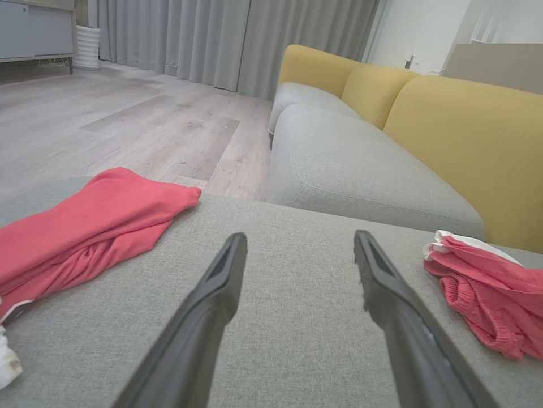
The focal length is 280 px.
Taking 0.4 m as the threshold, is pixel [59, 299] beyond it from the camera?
No.
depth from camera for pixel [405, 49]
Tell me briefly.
Around 2.20 m.
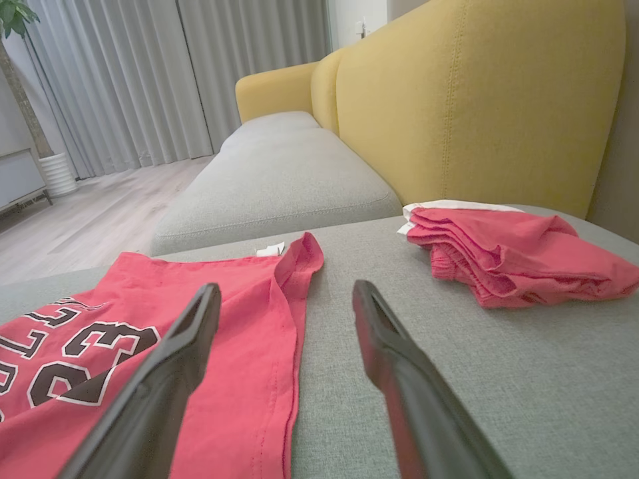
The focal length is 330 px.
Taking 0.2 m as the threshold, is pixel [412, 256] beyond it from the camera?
Yes.
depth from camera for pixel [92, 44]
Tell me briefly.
Around 3.15 m.
